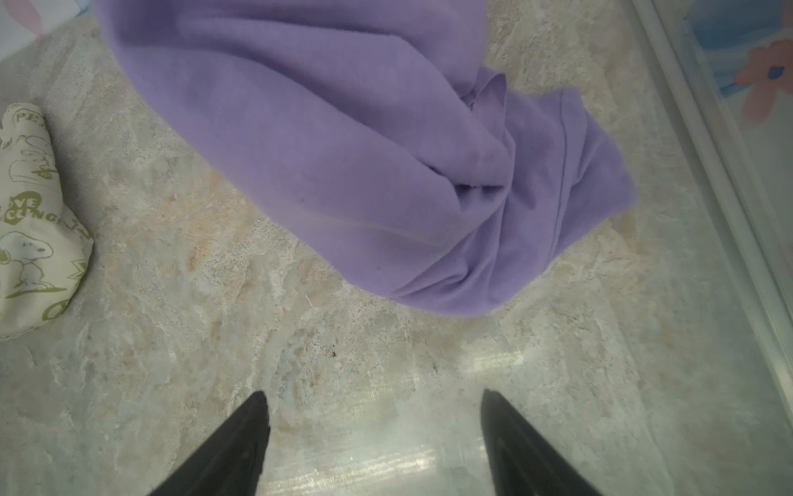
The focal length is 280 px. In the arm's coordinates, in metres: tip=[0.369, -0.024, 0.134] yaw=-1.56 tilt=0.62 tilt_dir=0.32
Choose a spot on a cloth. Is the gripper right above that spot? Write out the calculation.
Cloth: pixel (439, 180)
Where the gripper would land: (405, 338)
Offset right in the picture ≈ 0.025 m
Offset up in the picture ≈ 0.085 m
Picture right, in the arm's axes = (cos(yaw), sin(yaw)) = (cos(-1.56), sin(-1.56)) = (0.011, -1.000)
Picture up, in the arm's axes = (-sin(yaw), cos(yaw)) = (1.000, 0.011)
Move = offset right × picture right + offset up × picture up = 0.025 × (0.011, -1.000) + 0.085 × (1.000, 0.011) = (0.085, -0.024) m
Goal = tip + move = (0.369, -0.024) + (0.085, -0.024) = (0.454, -0.048) m
Distance to move = √(0.085² + (-0.024)²) = 0.088 m
Lined up (within 0.02 m)? 0.088 ≥ 0.02, so no
